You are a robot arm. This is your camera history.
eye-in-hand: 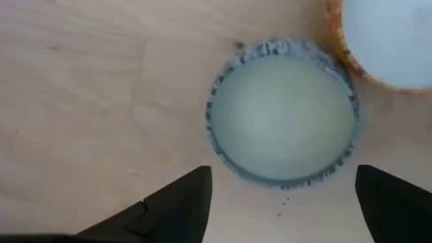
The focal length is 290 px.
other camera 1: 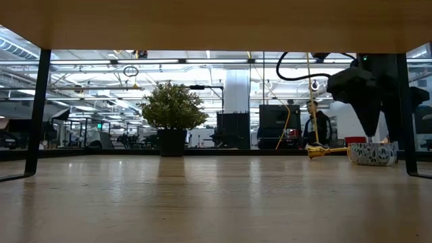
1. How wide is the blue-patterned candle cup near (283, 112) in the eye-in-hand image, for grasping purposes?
~59 mm
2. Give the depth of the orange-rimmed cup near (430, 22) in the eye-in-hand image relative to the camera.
~91 mm
